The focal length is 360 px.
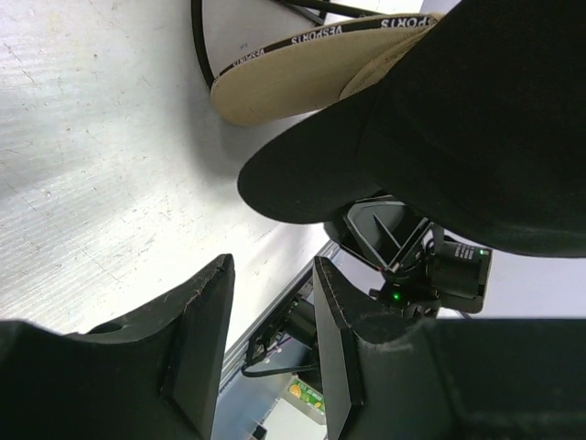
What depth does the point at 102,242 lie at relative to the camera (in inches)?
7.27

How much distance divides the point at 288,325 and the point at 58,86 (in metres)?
0.485

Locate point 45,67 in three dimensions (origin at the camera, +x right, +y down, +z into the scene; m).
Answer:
(-0.085, -0.055, 0.125)

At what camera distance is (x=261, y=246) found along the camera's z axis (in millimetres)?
379

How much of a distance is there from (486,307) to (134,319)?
2.583 ft

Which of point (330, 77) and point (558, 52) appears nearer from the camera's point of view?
point (558, 52)

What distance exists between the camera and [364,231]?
28.9cm

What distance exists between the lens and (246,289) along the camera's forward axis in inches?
15.66

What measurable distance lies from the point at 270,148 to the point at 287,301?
405 millimetres

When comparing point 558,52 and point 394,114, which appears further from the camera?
point 394,114

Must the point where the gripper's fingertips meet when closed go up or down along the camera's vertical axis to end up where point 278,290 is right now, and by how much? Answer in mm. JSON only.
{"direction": "down", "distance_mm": 78}

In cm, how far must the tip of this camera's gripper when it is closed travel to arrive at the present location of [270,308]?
38.2

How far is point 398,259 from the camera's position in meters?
0.319

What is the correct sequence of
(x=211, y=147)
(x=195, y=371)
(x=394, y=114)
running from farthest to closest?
(x=211, y=147)
(x=394, y=114)
(x=195, y=371)

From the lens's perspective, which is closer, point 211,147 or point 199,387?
point 199,387

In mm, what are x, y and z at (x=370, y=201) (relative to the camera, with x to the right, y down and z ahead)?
(65, -17, 278)

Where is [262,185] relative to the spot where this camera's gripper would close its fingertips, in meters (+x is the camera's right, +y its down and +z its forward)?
(-0.008, -0.039, 0.059)

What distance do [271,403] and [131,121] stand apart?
3.043 ft

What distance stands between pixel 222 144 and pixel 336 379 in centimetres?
19.3

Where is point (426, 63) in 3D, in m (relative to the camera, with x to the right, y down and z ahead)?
(0.045, -0.051, 0.114)

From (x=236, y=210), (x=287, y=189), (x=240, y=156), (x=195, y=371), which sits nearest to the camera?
(x=195, y=371)

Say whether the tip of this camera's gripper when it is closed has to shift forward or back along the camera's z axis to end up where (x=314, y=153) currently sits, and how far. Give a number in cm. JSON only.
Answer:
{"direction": "forward", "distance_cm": 2.6}

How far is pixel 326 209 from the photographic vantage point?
237mm

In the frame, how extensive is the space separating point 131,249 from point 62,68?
0.105 m

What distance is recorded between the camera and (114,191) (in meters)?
0.178

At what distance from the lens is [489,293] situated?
0.703 meters

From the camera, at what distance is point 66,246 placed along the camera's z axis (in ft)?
0.548
